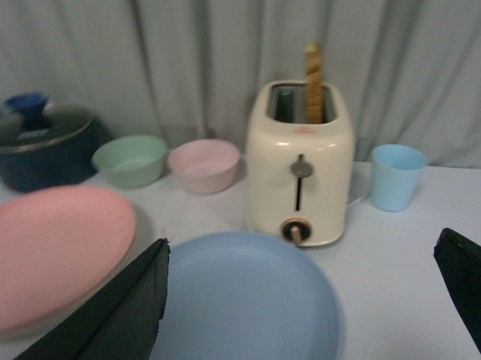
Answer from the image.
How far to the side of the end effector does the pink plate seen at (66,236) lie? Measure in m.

0.271 m to the left

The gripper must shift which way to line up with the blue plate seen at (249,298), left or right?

Left

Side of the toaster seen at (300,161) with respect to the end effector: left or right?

Right

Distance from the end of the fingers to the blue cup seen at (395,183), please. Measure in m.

0.401 m

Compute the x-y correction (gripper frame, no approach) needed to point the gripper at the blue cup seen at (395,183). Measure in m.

0.177 m to the right and 0.180 m down

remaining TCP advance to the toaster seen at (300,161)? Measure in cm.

22.6 cm

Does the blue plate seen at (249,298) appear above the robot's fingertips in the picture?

No

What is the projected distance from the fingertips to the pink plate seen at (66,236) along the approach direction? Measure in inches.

9.9 in

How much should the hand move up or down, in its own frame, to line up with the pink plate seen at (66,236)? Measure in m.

0.228 m down

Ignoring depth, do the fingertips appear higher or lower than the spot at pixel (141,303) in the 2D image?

Higher

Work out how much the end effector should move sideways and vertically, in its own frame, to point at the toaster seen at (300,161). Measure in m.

0.030 m to the right and 0.097 m down

